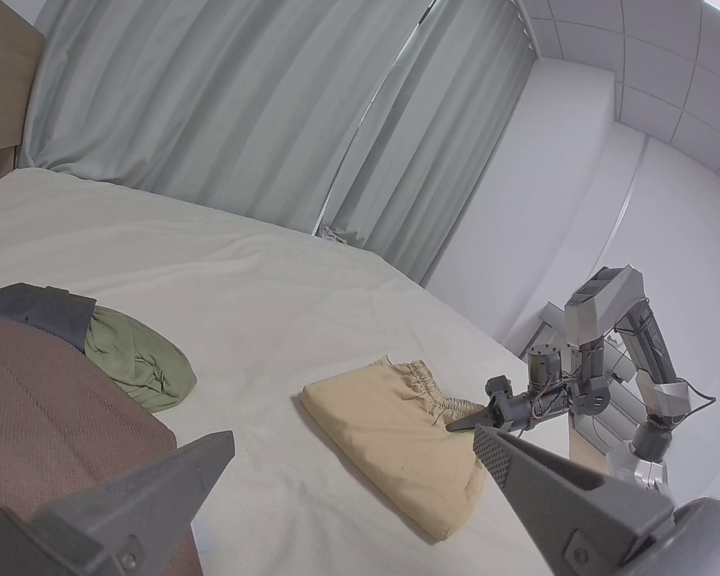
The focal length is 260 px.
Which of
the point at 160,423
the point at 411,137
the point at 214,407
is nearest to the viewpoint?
the point at 160,423

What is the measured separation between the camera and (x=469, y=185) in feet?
6.931

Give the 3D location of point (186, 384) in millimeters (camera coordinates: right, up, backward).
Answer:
(-184, -100, -227)

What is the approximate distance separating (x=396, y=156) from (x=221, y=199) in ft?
3.374

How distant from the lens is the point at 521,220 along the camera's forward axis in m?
1.998

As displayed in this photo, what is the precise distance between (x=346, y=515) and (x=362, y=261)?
1.222 metres

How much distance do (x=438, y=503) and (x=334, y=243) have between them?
4.587 feet

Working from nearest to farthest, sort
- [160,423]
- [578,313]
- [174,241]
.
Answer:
[160,423] < [578,313] < [174,241]

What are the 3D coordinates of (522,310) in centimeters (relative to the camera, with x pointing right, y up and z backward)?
(148.3, -18.4, -212.3)

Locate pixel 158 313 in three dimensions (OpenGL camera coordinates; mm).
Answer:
(-293, -33, -312)

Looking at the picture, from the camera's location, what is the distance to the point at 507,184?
2.033 metres

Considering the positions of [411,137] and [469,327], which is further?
[411,137]

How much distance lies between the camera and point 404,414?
1.137 ft

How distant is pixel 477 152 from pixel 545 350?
2154 millimetres

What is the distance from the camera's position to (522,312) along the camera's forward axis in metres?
2.141

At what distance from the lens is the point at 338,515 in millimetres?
194

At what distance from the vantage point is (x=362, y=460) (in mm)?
247

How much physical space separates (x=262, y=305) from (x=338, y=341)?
0.542 ft

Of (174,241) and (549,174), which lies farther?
(549,174)

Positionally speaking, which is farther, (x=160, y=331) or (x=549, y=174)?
(x=549, y=174)

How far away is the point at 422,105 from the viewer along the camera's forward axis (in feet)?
4.476

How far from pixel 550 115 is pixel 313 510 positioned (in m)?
2.975

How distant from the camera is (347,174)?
54.69 inches
